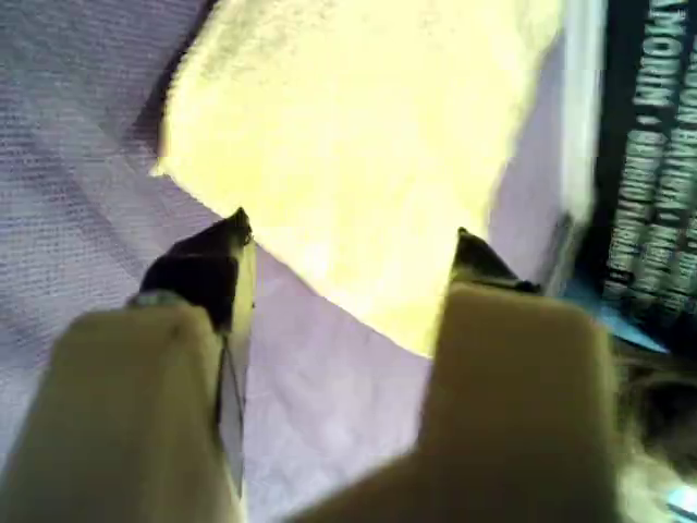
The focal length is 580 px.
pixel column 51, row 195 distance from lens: 12.9 centimeters
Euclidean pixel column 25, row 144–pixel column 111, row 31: 3.3 centimeters
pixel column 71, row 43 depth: 12.2 centimeters
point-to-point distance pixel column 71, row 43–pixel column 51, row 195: 3.3 centimeters
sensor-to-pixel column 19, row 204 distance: 12.5 centimeters
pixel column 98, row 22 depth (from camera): 12.5 centimeters
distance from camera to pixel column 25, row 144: 12.0 centimeters
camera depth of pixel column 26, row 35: 11.3 centimeters
